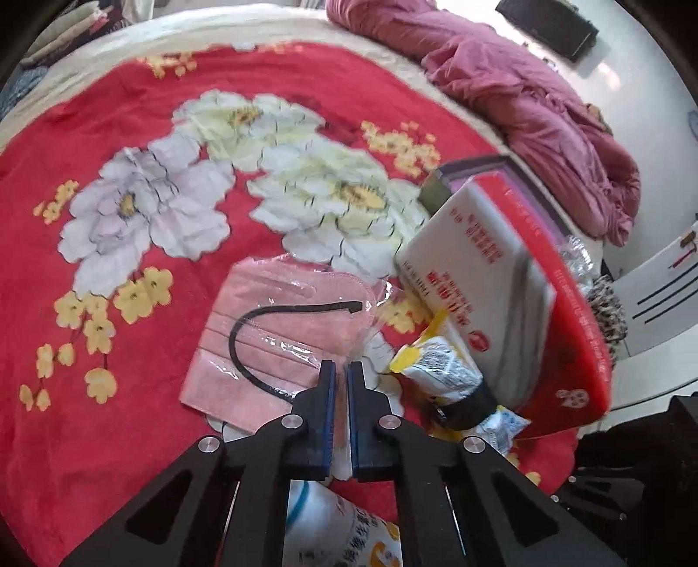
Depth reading at point <293, 203>?
Answer:
about 18.3 centimeters
Camera distance of point <284, 138>?
Answer:
about 21.8 centimeters
How much distance separates the camera from point <323, 525>?
Answer:
about 8.2 centimeters
